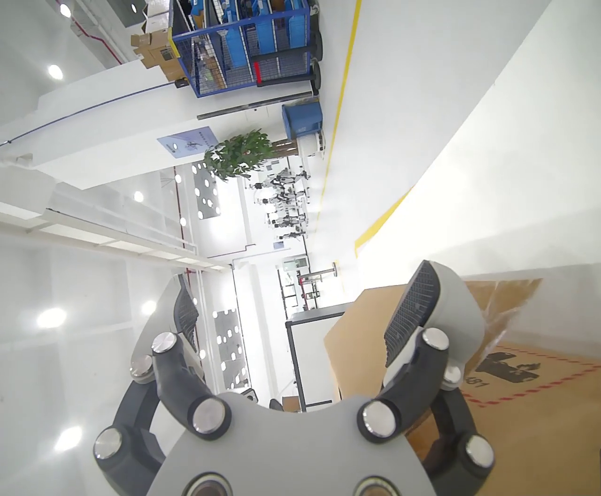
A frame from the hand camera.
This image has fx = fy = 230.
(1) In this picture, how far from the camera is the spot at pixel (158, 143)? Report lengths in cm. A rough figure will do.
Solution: approx. 281 cm
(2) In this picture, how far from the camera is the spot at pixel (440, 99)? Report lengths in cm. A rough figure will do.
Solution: approx. 99 cm
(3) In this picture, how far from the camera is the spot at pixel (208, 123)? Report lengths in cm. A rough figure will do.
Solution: approx. 268 cm
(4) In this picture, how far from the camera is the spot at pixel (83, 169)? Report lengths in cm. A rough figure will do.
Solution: approx. 299 cm
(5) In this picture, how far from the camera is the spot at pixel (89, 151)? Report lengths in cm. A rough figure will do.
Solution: approx. 271 cm
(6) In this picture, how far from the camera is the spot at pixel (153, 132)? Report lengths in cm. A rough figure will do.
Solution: approx. 263 cm
